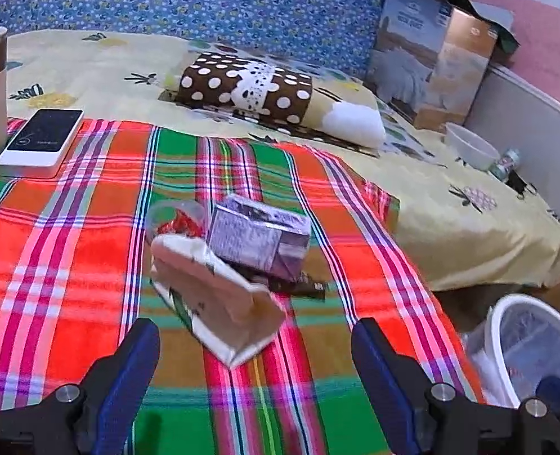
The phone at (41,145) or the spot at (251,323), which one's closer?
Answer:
the spot at (251,323)
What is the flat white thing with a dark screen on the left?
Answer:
It looks like a phone or a similar small device.
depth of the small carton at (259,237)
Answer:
23.6cm
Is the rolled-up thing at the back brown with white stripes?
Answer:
No, it has white dots.
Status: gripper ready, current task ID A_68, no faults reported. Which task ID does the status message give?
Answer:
The current task ID is A_68.
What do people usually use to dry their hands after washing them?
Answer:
A towel
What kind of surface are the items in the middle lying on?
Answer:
They are lying on a brightly coloured plaid cloth.
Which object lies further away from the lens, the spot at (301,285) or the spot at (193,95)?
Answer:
the spot at (193,95)
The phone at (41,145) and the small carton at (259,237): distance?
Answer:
25.9cm
